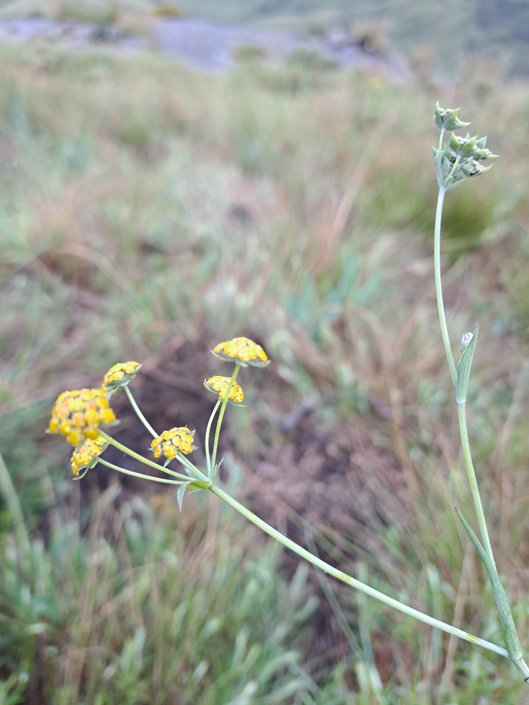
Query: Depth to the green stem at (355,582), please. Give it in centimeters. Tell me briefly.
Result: Estimated at 9.7 cm.
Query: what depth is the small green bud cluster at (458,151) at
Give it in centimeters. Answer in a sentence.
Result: I'd estimate 10.8 cm.
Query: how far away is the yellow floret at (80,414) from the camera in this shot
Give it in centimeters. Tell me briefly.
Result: Depth: 9.4 cm.
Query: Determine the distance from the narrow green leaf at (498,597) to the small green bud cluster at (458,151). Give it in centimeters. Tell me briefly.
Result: Around 7.9 cm, point to point.
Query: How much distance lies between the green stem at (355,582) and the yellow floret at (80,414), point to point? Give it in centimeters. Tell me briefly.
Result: Roughly 5.2 cm.
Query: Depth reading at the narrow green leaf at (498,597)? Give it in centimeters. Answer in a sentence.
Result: I'd estimate 9.8 cm.
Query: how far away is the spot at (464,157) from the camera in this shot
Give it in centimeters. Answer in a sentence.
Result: I'd say 10.8 cm.
